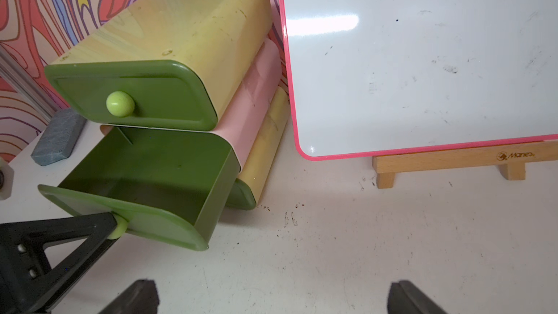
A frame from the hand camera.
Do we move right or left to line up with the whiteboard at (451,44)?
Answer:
Right
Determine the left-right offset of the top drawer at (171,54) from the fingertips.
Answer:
Left: 9.1 cm
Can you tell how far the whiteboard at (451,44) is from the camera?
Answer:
27.4 cm
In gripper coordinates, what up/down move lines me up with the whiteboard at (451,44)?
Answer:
Up: 7.1 cm
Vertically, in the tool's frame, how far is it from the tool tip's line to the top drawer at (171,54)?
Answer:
Up: 6.7 cm
